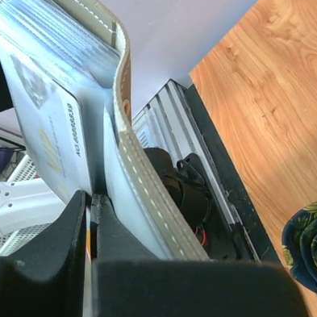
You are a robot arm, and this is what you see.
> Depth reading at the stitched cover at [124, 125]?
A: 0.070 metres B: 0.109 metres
B: 0.109 metres
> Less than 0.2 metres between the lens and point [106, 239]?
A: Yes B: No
A: Yes
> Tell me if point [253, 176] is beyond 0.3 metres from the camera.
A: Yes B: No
A: Yes
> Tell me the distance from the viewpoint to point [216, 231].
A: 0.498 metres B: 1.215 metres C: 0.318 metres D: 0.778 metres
A: 0.498 metres
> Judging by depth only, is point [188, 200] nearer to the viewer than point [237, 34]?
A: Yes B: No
A: Yes
